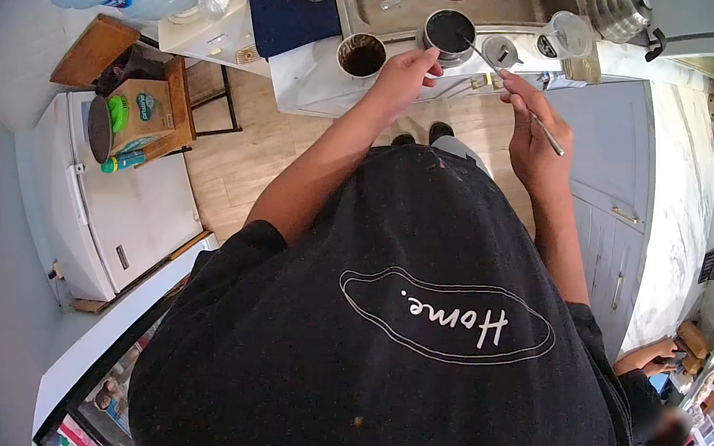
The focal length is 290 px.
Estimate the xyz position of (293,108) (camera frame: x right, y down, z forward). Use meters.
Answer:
(-0.126, -0.226, 0.534)

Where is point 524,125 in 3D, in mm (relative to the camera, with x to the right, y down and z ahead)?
(170, -101, 251)

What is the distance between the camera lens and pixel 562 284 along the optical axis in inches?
11.29

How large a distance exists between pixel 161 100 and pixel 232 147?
0.578 m

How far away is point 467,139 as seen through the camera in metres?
1.325

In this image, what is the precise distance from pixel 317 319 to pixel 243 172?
136.6cm

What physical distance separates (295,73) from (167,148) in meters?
0.891

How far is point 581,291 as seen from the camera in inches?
11.46

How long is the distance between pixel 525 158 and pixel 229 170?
1.514 metres

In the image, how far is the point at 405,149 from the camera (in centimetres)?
37.9

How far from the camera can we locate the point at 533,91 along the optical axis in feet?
0.746

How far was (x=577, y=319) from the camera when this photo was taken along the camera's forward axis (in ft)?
0.901

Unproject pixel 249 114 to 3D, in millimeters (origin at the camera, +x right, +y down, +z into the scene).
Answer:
(-563, -561, 1366)

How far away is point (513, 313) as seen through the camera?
177mm

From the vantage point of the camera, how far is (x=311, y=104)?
0.528m

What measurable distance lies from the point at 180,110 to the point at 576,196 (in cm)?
158.4

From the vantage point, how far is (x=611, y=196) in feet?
2.327
